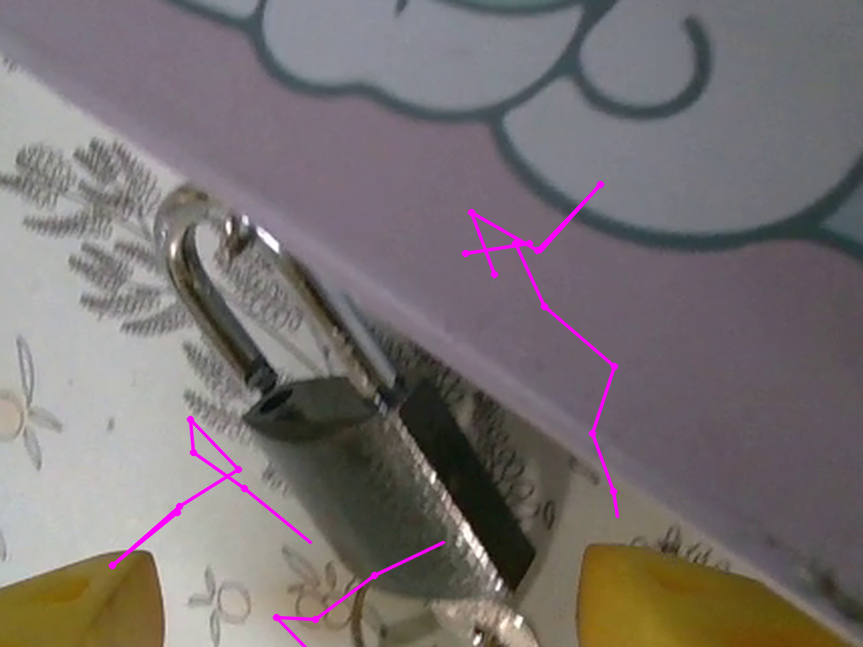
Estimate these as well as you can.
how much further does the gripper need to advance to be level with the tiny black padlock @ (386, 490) Roughly 0.9 centimetres
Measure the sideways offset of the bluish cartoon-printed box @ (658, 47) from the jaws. Right by 1.6 centimetres
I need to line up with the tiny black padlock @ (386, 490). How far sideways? Right by 0.2 centimetres
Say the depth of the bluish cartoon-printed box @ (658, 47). Roughly 4.7 centimetres
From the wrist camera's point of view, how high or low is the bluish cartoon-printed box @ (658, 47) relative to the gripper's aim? Up by 6.5 centimetres
